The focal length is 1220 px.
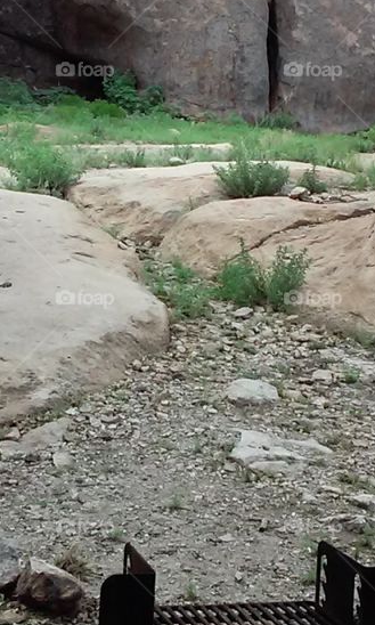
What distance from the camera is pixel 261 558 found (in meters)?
4.60

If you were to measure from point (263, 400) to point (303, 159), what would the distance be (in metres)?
5.90

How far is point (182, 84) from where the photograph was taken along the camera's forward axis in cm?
1901

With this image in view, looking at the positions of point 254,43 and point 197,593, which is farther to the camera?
point 254,43

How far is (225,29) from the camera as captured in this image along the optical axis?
1892 centimetres

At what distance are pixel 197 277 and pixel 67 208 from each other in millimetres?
1346

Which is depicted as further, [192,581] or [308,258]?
[308,258]

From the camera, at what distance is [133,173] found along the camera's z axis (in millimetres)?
10340

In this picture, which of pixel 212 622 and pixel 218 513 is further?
pixel 218 513

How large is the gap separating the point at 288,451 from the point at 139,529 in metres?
1.10

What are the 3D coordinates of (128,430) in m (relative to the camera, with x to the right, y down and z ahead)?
(-0.29, 0.57, 5.92)

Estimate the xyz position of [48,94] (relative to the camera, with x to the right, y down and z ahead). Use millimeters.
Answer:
(-2320, -3641, 20087)

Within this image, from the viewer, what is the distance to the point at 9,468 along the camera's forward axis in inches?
212

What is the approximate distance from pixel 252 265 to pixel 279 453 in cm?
275

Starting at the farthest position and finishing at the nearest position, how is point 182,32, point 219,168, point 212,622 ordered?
point 182,32 > point 219,168 > point 212,622

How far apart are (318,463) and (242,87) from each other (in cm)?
1425

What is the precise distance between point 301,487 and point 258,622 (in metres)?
1.85

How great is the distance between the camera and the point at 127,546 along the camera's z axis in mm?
3298

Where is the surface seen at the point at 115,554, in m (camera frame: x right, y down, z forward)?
(-0.27, 0.90, 4.60)

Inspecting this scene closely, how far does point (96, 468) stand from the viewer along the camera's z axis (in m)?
5.46

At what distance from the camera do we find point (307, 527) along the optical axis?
16.0 ft

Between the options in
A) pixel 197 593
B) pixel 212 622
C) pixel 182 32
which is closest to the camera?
pixel 212 622

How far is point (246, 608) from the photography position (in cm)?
361
